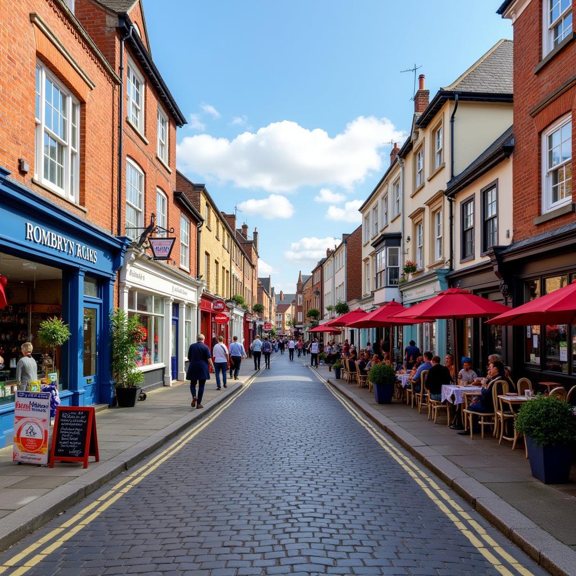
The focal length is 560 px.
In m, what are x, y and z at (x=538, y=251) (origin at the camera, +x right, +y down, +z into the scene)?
(5.13, -0.74, 11.44)

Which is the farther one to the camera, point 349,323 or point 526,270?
point 349,323

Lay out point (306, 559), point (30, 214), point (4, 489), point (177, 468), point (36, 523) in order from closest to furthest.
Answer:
point (306, 559) → point (36, 523) → point (4, 489) → point (177, 468) → point (30, 214)

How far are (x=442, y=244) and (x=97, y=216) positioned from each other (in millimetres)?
12021

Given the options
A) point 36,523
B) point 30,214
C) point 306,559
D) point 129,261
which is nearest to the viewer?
point 306,559

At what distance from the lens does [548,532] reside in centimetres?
484

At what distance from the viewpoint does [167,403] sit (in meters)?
14.4

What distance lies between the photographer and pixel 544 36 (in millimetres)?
11938

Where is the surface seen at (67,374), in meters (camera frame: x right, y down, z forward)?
(-4.62, 1.81, 11.72)

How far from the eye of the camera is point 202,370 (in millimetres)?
13344

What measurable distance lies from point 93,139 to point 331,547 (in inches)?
426

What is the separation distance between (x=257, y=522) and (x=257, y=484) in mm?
1403

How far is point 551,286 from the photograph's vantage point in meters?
11.5

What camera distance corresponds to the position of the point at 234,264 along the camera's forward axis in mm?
42594

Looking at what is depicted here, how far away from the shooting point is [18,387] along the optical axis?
8961 mm

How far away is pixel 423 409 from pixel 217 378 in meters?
7.72

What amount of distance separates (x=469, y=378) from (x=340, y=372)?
13.0 metres

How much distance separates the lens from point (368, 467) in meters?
7.65

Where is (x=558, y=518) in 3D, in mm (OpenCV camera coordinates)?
(2520, 2149, 5203)

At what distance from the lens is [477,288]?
635 inches

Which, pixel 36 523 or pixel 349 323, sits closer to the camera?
pixel 36 523

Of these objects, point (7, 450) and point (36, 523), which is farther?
point (7, 450)

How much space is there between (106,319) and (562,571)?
11677 millimetres
